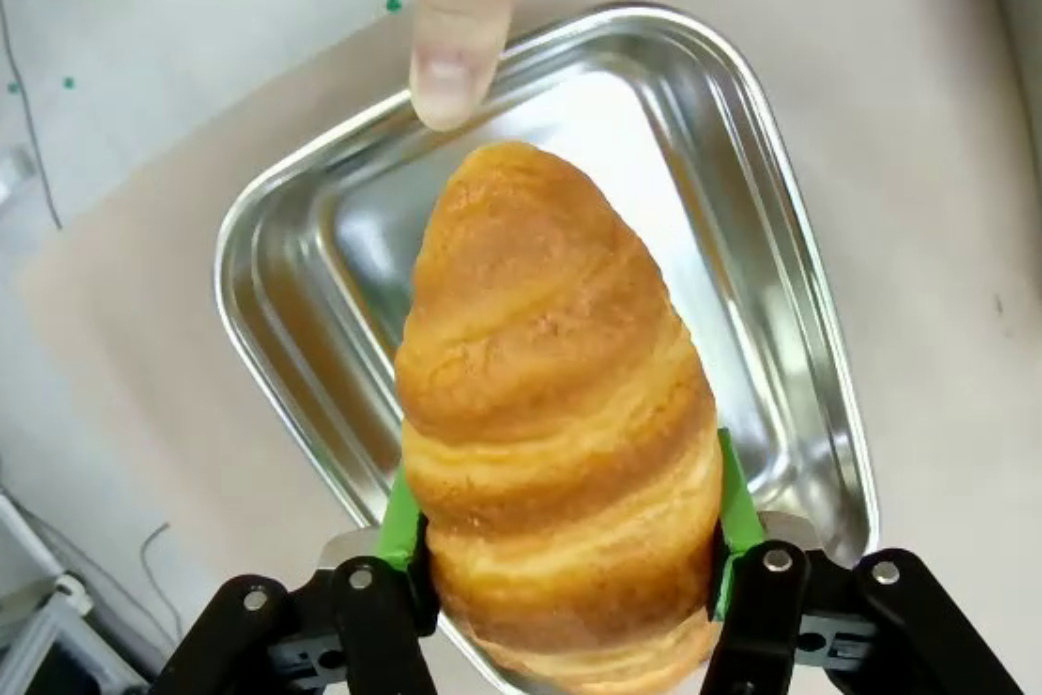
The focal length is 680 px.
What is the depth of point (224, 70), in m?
1.017
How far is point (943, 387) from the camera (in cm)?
22.7
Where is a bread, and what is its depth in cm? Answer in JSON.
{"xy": [558, 417], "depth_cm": 10.3}
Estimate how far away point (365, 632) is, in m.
0.088
